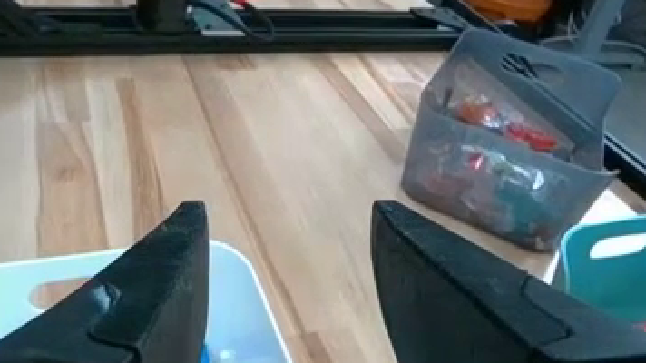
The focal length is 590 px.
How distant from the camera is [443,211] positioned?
464 mm

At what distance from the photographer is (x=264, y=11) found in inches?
25.80

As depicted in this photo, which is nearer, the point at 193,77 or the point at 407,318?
the point at 407,318

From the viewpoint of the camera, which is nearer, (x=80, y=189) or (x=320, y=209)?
(x=80, y=189)

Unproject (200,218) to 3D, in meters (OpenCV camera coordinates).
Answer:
(-0.020, 0.006, 0.095)

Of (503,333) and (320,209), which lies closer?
(503,333)

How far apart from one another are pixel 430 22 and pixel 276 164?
361mm

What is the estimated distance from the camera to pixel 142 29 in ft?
1.857

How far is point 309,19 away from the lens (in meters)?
0.672

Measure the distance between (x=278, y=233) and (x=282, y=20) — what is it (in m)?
0.326

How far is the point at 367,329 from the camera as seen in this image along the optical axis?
0.363 m

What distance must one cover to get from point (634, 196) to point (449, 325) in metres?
0.520

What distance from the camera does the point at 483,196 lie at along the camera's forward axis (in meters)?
0.444

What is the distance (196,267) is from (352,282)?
31.2cm

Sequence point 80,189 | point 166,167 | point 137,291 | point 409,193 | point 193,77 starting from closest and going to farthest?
point 137,291
point 80,189
point 166,167
point 409,193
point 193,77

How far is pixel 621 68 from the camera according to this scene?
3.053 meters

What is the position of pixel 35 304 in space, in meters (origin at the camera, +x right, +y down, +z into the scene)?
(-0.130, 0.056, 0.257)

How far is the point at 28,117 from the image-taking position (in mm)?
449

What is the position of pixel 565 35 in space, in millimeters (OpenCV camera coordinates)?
(1229, -755, 3133)

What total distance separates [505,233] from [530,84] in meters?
0.179

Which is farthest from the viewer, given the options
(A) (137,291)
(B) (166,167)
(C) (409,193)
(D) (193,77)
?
(D) (193,77)

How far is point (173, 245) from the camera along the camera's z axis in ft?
0.273

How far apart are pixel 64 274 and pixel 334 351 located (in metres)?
0.161
